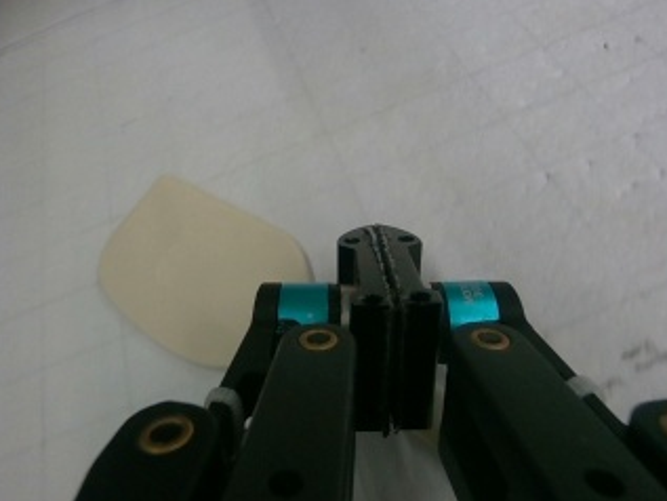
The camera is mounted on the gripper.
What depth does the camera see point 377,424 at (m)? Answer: 0.079 m or so.
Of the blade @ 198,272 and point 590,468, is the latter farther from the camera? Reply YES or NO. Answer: NO.
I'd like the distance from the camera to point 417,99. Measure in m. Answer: That's 0.140 m.
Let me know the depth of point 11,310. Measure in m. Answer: The camera is 0.132 m from point 11,310.
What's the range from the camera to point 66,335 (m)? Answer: Estimated at 0.124 m.
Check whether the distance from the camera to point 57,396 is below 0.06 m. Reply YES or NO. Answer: NO.
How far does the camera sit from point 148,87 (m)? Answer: I'd estimate 0.170 m.
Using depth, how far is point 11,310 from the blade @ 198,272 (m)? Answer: It's about 0.059 m.
